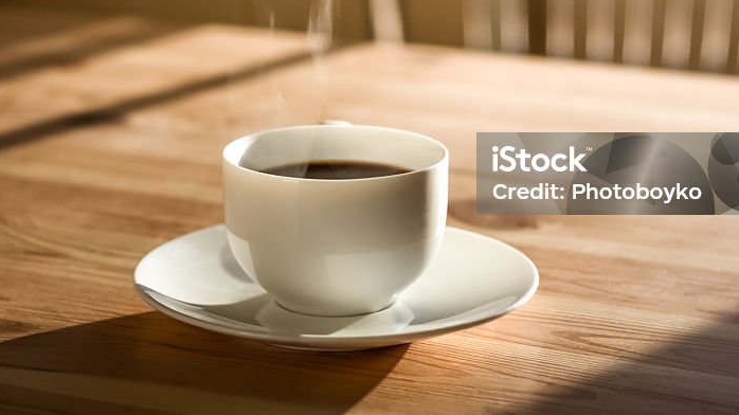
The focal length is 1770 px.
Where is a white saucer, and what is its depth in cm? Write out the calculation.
Location: (413, 317)
Edge pixels: (143, 293), (534, 290)
Apparent span = √((534 - 143)² + (293 - 290)²) = 391 px
Actual span ≈ 14.8 cm
Distance from the camera = focal length · actual span / apparent span = 1770 · 14.8 / 391 = 67.0 cm
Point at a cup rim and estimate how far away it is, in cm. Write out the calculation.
Location: (331, 181)
Edge pixels: (221, 152), (449, 152)
Apparent span = 449 - 221 = 228 px
Actual span ≈ 8.6 cm
Distance from the camera = focal length · actual span / apparent span = 1770 · 8.6 / 228 = 66.8 cm
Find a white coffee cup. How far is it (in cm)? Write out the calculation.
Location: (336, 215)
Edge pixels: (226, 217), (445, 215)
Apparent span = √((445 - 226)² + (217 - 215)²) = 219 px
Actual span ≈ 8.0 cm
Distance from the camera = focal length · actual span / apparent span = 1770 · 8.0 / 219 = 64.7 cm
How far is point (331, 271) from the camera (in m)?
0.640
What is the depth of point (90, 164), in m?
0.875
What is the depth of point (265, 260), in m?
0.649
